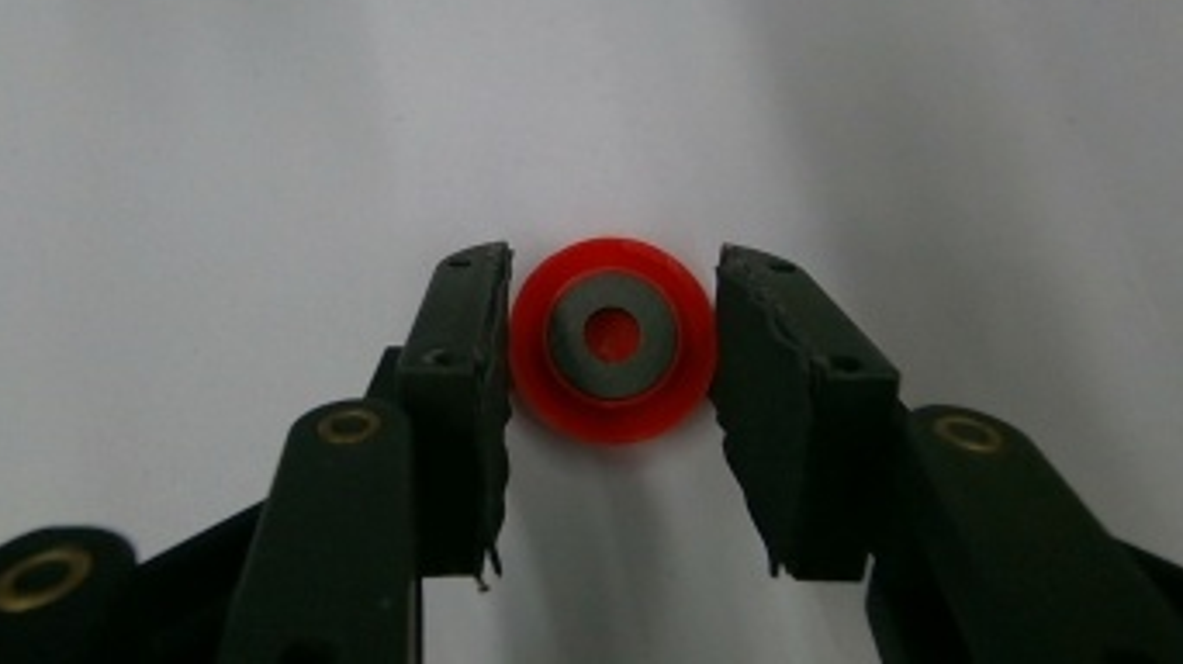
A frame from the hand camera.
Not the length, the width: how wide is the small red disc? 2.3 cm
